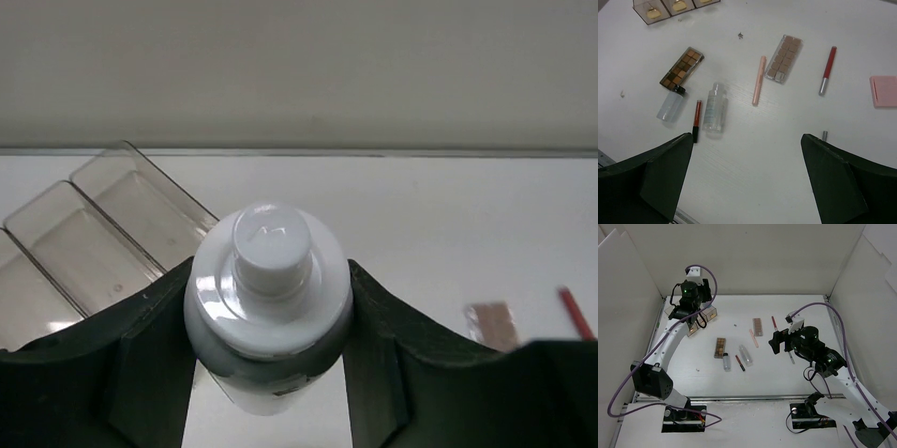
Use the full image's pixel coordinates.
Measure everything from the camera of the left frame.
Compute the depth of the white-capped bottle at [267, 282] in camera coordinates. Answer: 97 millimetres
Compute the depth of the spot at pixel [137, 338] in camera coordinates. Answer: 85 millimetres
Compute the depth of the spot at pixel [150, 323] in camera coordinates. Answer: 93 millimetres
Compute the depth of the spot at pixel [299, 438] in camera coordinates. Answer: 411 millimetres
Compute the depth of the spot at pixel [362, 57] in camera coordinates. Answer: 464 millimetres
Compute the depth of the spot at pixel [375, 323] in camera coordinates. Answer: 93 millimetres
